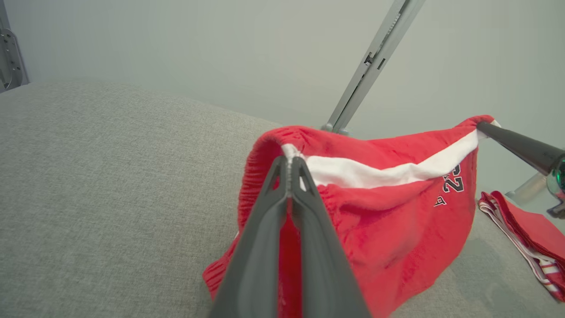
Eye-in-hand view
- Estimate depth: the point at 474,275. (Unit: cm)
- 25.0 centimeters
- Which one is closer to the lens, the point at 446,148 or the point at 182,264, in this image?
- the point at 182,264
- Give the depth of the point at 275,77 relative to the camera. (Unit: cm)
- 67.3 centimeters
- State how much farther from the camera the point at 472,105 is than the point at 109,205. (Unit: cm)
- 59.1 centimeters
